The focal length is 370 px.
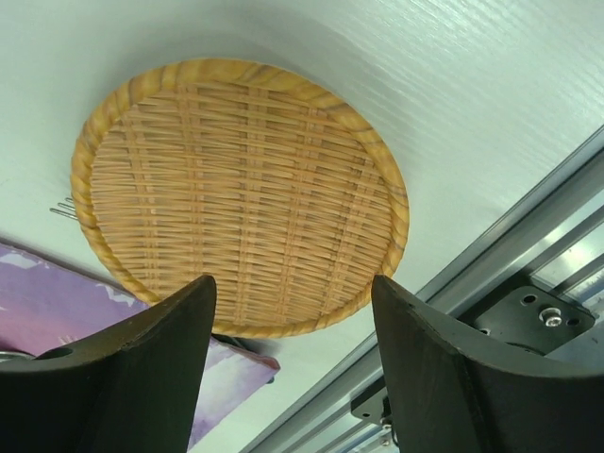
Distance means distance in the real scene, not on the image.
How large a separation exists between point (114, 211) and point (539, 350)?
294 mm

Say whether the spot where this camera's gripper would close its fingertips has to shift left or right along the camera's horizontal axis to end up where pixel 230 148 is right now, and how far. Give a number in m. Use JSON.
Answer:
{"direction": "left", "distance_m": 0.032}

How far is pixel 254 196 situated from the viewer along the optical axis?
200 millimetres

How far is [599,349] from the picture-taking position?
26.3 centimetres

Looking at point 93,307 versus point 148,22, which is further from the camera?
point 93,307

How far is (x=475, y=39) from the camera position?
15.6 cm

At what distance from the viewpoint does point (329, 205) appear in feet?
0.657

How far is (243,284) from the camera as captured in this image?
236 mm

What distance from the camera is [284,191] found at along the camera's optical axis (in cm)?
19.7

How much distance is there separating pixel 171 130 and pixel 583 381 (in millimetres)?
179

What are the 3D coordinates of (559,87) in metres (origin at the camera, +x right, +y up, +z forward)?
(0.116, 0.064, 0.165)

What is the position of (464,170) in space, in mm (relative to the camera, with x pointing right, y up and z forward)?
(85, 31, 193)

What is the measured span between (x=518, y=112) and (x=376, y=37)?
77 millimetres

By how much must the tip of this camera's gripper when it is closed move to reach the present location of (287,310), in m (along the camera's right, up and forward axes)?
(-0.006, -0.034, 0.097)

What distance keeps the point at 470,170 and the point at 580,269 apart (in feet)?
0.338

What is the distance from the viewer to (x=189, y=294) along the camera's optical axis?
0.116 meters

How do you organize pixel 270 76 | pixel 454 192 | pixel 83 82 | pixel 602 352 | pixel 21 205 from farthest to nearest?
pixel 602 352
pixel 21 205
pixel 454 192
pixel 83 82
pixel 270 76

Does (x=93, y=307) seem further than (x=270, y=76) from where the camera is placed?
Yes

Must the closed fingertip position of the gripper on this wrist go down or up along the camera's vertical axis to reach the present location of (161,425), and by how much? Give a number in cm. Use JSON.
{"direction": "down", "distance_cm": 2.8}

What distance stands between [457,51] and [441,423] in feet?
0.487

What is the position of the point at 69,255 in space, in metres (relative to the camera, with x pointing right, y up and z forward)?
(-0.156, -0.017, 0.246)

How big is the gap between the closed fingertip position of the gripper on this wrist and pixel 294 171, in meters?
0.065

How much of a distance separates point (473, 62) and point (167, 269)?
0.648 feet

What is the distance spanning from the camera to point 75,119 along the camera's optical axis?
188mm

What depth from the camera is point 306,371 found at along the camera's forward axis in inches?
12.33

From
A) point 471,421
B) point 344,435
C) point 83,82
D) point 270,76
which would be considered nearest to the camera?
point 471,421

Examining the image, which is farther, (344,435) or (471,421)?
(344,435)
